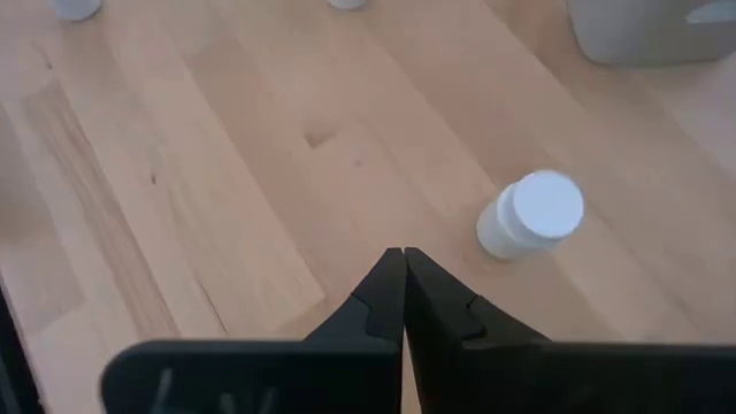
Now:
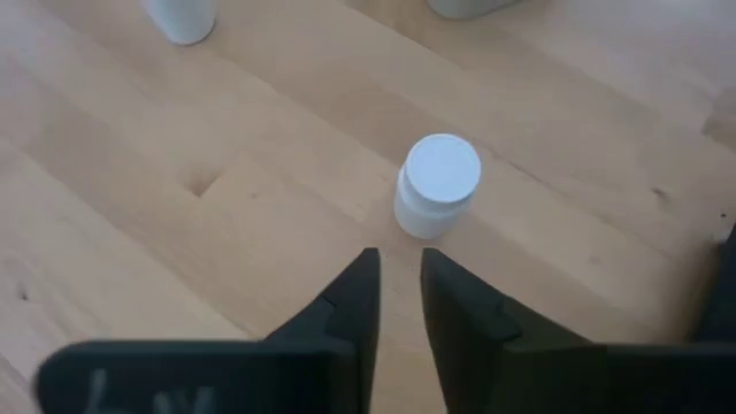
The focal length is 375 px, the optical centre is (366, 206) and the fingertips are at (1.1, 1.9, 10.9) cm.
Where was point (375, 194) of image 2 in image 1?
[465, 201]
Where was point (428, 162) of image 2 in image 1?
[535, 195]
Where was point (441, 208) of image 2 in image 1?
[534, 239]
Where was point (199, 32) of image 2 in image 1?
[354, 2]
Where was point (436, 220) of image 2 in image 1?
[517, 245]
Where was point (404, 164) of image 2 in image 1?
[511, 187]
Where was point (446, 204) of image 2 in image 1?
[541, 237]
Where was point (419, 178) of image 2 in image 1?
[523, 205]
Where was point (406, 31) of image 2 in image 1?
[545, 60]
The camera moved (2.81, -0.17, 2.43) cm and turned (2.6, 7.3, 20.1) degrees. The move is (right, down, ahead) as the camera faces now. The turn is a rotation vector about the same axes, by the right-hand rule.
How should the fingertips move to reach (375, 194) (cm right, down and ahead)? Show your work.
In image 1: (465, 201)
Lens distortion: small
Without the rotation = (465, 201) rotated by (-2.6, -7.3, -20.1) degrees = (412, 193)
Shift in x = 412 - 375 = 37 px
Pixels from centre = 412 - 366 = 46 px
Depth = (focal length * move right - pixels from centre * move ahead) / shift = (375 * 2.81 - 46 * 2.43) / 37 = (1053.75 - 111.78) / 37 = 941.97 / 37 = 25.5 cm
Right of the camera = (x - centre x) * depth / focal length = (375 - 366) * 25.5 / 375 = 0.6 cm
Down from the camera = (y - centre y) * depth / focal length = (194 - 206) * 25.5 / 375 = -0.8 cm
Offset = (right, down, depth) - fingertips = (0.6, -0.8, 25.5) - (1.1, 1.9, 10.9) = (-0.5, -2.7, 14.6) cm
Would closing now pinch that exact spot? no
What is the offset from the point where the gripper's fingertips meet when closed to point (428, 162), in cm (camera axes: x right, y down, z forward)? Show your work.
In image 1: (535, 195)
Lens distortion: small
Without the rotation = (535, 195) rotated by (-2.6, -7.3, -20.1) degrees = (471, 165)
Shift in x = 471 - 428 = 43 px
Pixels from centre = 471 - 366 = 105 px
Depth = (focal length * move right - pixels from centre * move ahead) / shift = (375 * 2.81 - 105 * 2.43) / 43 = (1053.75 - 255.15) / 43 = 798.6 / 43 = 18.6 cm
Right of the camera = (x - centre x) * depth / focal length = (428 - 366) * 18.6 / 375 = 3.1 cm
Down from the camera = (y - centre y) * depth / focal length = (162 - 206) * 18.6 / 375 = -2.2 cm
Offset = (right, down, depth) - fingertips = (3.1, -2.2, 18.6) - (1.1, 1.9, 10.9) = (2.0, -4.1, 7.7) cm
Would closing now pinch that exact spot? no
